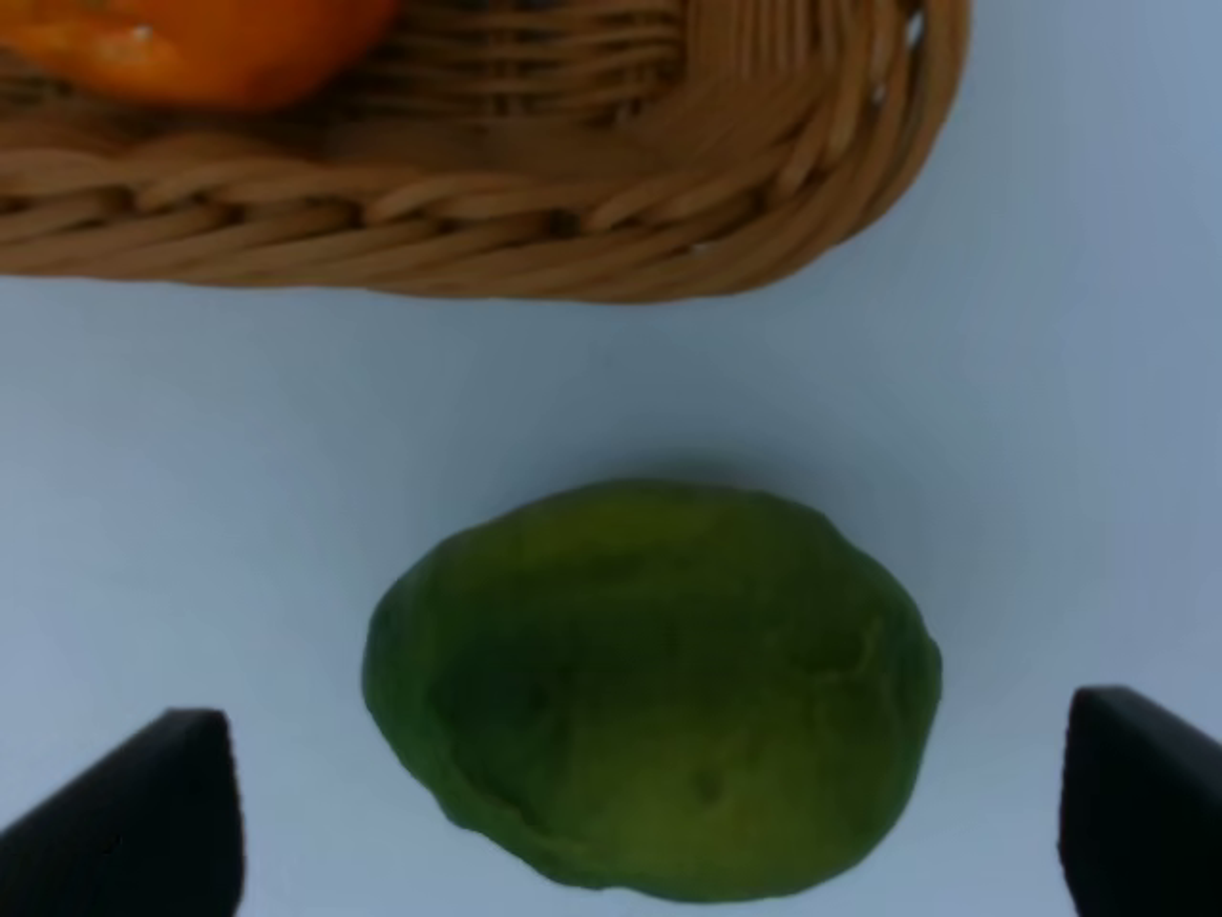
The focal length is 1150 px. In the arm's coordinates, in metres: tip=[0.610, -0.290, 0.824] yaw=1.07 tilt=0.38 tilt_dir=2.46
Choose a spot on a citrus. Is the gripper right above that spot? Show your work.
Citrus: at (653, 688)
Where the gripper would land: (636, 718)
Gap right in the image ≈ 0.003 m
Gap up in the image ≈ 0.003 m
Image right, in the arm's axes = (cos(yaw), sin(yaw)) = (cos(1.07), sin(1.07)) = (0.480, 0.877)
Image up, in the arm's axes = (-sin(yaw), cos(yaw)) = (-0.877, 0.480)
Move = gap right × image right + gap up × image up = 0.003 × (0.480, 0.877) + 0.003 × (-0.877, 0.480) = (-0.001, 0.004) m
Target = tip + move = (0.610, -0.290) + (-0.001, 0.004) = (0.609, -0.286) m
Distance to move = √((-0.001)² + 0.004²) = 0.004 m
Lined up (within 0.02 m)? 0.004 < 0.02, so yes
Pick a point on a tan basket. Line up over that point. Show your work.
Tan basket: at (478, 193)
Where the gripper would land: (636, 718)
Gap right in the image ≈ -0.018 m
Gap up in the image ≈ 0.062 m
Image right, in the arm's axes = (cos(yaw), sin(yaw)) = (cos(1.07), sin(1.07)) = (0.480, 0.877)
Image up, in the arm's axes = (-sin(yaw), cos(yaw)) = (-0.877, 0.480)
Move = gap right × image right + gap up × image up = -0.018 × (0.480, 0.877) + 0.062 × (-0.877, 0.480) = (-0.063, 0.014) m
Target = tip + move = (0.610, -0.290) + (-0.063, 0.014) = (0.547, -0.276) m
Distance to move = √((-0.063)² + 0.014²) = 0.065 m
Lined up already (within 0.02 m)? 0.065 ≥ 0.02, so no
